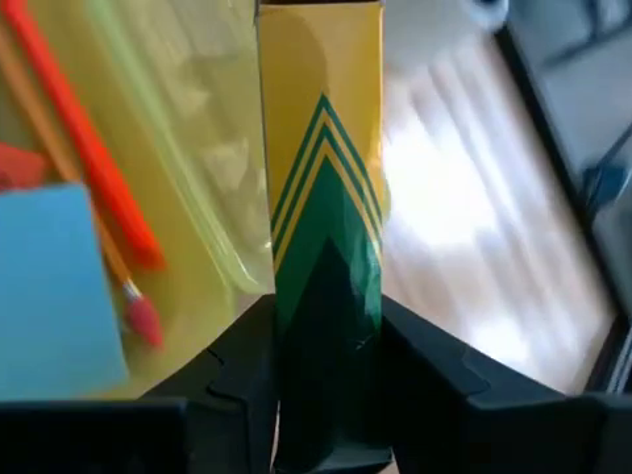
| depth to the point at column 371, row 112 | 3.1in |
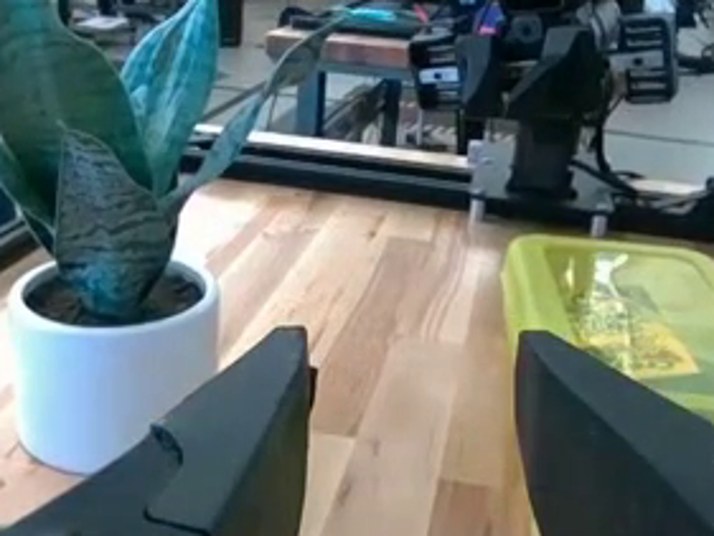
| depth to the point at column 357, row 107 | 77.8in |
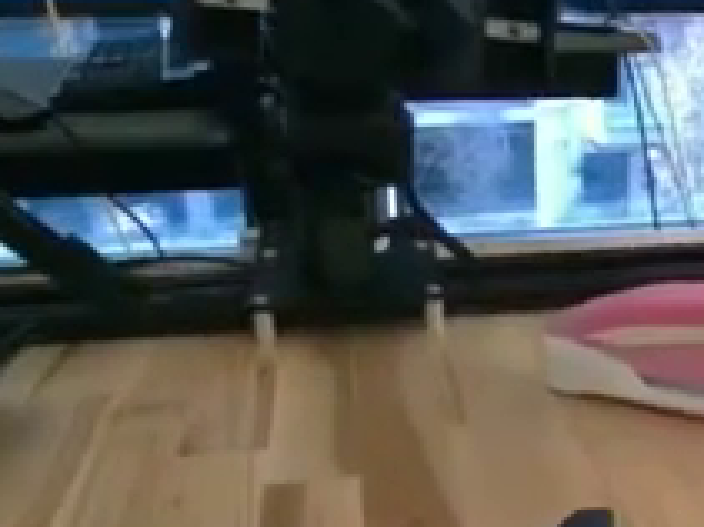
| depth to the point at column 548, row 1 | 23.7in |
